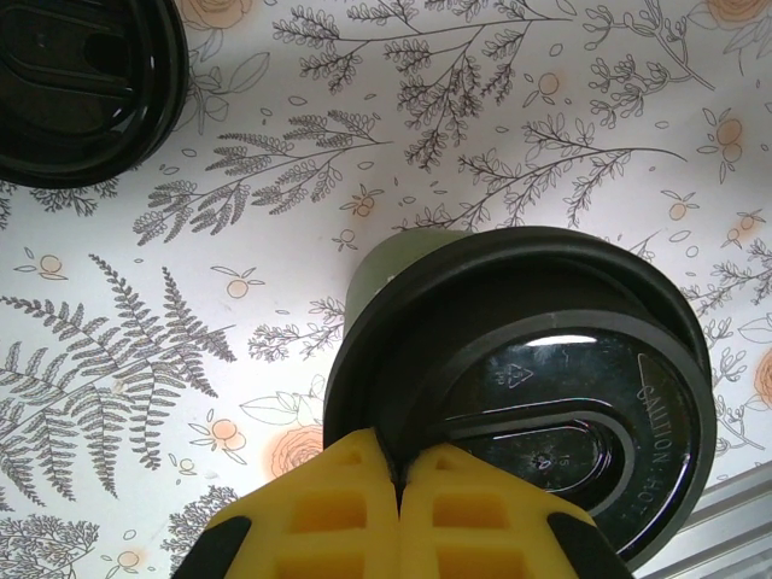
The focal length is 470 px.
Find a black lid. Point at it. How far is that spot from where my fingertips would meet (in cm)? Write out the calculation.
Where the fingertips would meet: at (399, 462), depth ~ 9.4 cm
Black lid: at (534, 349), depth ~ 8.7 cm
Ahead = object depth - fingertip depth = 8.7 - 9.4 = -0.7 cm
Right of the fingertips ~ 2.5 cm
Down from the fingertips ~ -2.3 cm
Distance = sqrt(ahead**2 + right**2 + down**2) = sqrt((-0.7)**2 + 2.5**2 + (-2.3)**2) = 3.5 cm
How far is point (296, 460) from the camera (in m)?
0.23
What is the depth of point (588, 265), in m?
0.09
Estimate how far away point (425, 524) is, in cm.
6.2
